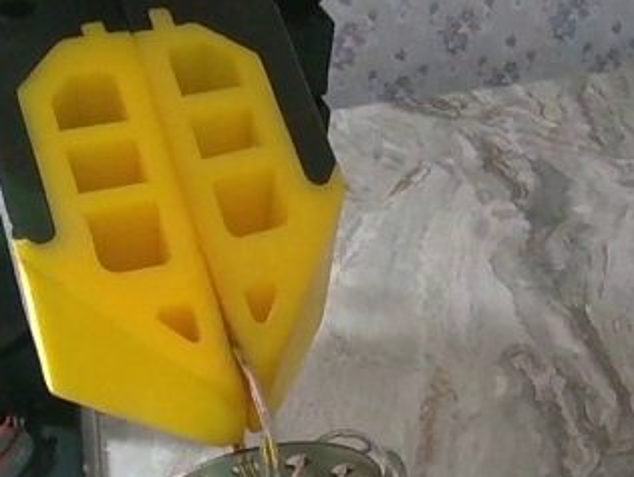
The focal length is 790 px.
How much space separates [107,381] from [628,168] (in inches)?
24.82

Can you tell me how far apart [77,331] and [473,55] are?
74.0 cm

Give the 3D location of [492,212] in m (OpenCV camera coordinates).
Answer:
(0.137, -0.020, 0.623)

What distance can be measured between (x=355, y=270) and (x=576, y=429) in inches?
7.37

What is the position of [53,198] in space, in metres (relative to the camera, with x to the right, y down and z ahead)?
(-0.037, -0.006, 0.110)

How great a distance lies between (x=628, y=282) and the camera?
568 mm

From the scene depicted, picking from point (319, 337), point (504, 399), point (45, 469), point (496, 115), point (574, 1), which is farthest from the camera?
point (574, 1)

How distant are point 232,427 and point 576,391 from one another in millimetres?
431

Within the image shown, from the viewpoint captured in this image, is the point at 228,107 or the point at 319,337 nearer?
the point at 228,107

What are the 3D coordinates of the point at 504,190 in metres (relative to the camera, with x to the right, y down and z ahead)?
(0.151, -0.038, 0.644)

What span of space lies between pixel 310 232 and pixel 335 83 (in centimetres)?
67.7

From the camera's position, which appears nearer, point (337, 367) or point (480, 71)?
point (337, 367)

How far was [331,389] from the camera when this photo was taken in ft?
1.634

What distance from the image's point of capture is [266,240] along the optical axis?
4.53 inches

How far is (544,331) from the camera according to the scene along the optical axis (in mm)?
534

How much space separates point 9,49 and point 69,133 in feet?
0.061

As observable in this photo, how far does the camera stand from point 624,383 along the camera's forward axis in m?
0.503

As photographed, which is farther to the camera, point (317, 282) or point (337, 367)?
point (337, 367)

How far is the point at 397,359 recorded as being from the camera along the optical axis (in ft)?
1.691

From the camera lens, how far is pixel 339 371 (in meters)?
0.508

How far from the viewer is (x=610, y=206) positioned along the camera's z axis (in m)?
0.630

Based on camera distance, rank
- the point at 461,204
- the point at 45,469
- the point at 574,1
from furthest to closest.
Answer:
1. the point at 574,1
2. the point at 461,204
3. the point at 45,469

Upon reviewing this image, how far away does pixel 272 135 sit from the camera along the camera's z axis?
0.405 ft
